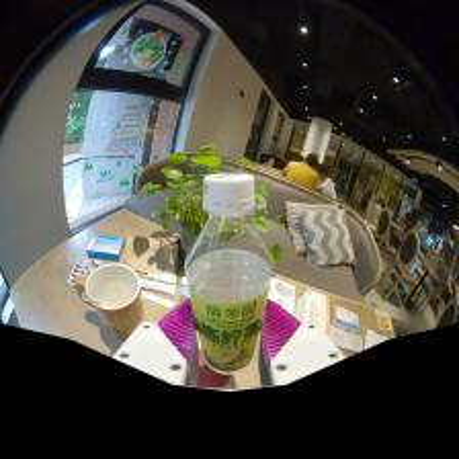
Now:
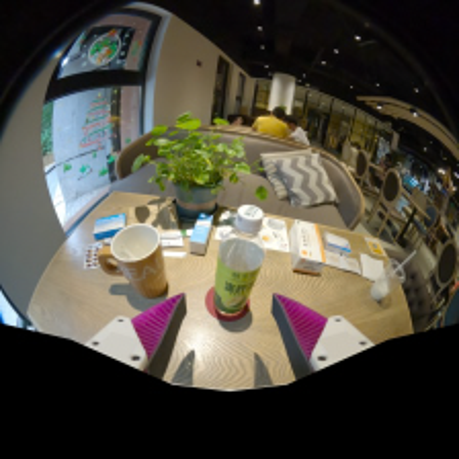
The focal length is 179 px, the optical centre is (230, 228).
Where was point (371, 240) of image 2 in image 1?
[381, 313]
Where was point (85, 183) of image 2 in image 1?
[105, 186]
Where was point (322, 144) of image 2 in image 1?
[348, 198]
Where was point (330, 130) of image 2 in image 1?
[358, 183]
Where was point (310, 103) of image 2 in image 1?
[343, 154]
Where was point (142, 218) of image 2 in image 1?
[139, 250]
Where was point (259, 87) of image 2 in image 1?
[296, 129]
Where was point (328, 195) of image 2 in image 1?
[347, 256]
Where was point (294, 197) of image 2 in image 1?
[311, 254]
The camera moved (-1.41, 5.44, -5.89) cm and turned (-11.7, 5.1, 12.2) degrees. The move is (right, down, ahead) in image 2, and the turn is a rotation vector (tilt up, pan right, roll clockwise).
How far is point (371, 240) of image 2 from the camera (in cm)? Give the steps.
Same point in image 1: (381, 313)
Lens distortion: too large to triangulate
Depth ≈ 57.5 cm
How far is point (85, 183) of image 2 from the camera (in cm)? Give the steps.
Same point in image 1: (105, 186)
Lens distortion: too large to triangulate
Depth ≈ 96.9 cm
